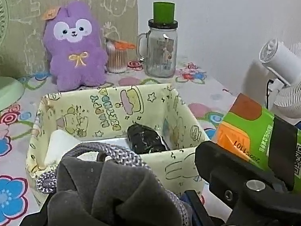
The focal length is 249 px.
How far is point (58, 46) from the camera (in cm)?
53.2
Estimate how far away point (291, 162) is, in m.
0.105
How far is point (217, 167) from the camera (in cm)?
10.0
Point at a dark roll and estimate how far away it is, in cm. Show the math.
Position in the image: (146, 139)
Opposite edges: (127, 140), (160, 136)
Apparent size = √((160 - 127)² + (140 - 136)²) = 33 px
Real size ≈ 4.8 cm
Depth = focal length · real size / apparent size = 249 · 4.8 / 33 = 36.2 cm
